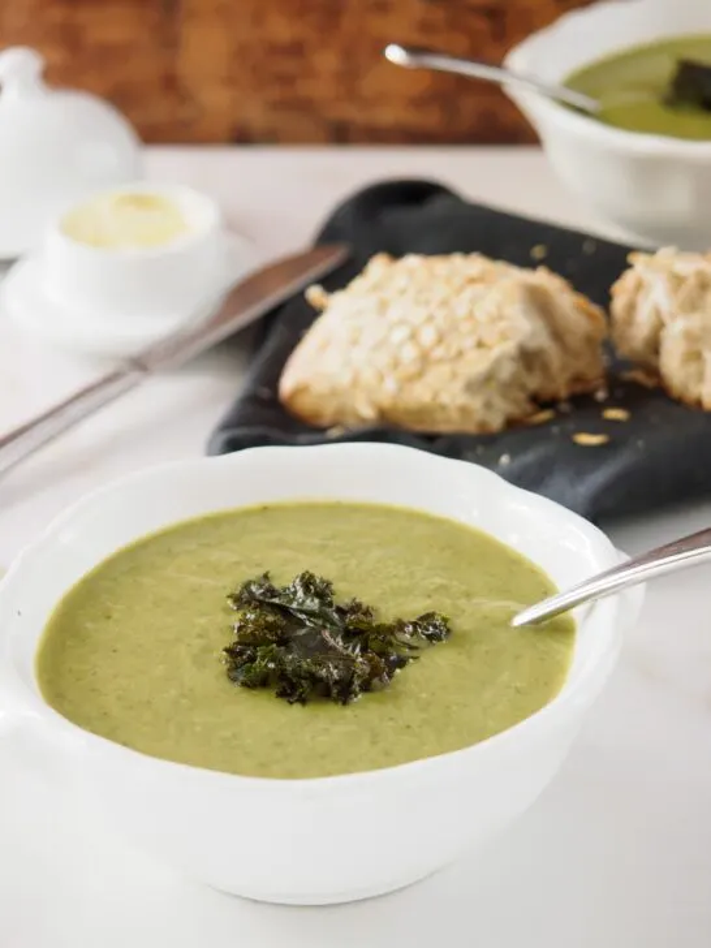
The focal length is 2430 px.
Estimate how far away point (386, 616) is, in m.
0.619
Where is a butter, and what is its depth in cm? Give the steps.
Position in the image: (125, 220)
Edge pixels: (60, 224), (185, 219)
Size in pixels = sqrt((185 - 60)^2 + (224 - 219)^2) = 125 px
True size ≈ 4.5 cm
Distance = focal length * true size / size in pixels = 2430 * 4.5 / 125 = 87.5 cm
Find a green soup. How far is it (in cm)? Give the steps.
Position in the image: (373, 557)
Edge pixels: (41, 651), (572, 632)
Size in pixels = sqrt((572 - 41)^2 + (651 - 632)^2) = 531 px
True size ≈ 13.3 cm
Distance = focal length * true size / size in pixels = 2430 * 13.3 / 531 = 60.9 cm
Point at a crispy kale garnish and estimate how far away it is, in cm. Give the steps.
Position in the image: (319, 642)
Edge pixels: (233, 632), (444, 640)
Size in pixels = sqrt((444 - 233)^2 + (640 - 632)^2) = 211 px
True size ≈ 5.3 cm
Distance = focal length * true size / size in pixels = 2430 * 5.3 / 211 = 61.0 cm
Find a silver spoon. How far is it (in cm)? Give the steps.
Position in the image: (486, 74)
Edge pixels: (387, 48), (598, 103)
Size in pixels = sqrt((598 - 387)^2 + (103 - 48)^2) = 218 px
True size ≈ 7.8 cm
Distance = focal length * true size / size in pixels = 2430 * 7.8 / 218 = 86.9 cm
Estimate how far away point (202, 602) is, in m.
0.623
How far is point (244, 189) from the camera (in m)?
1.008
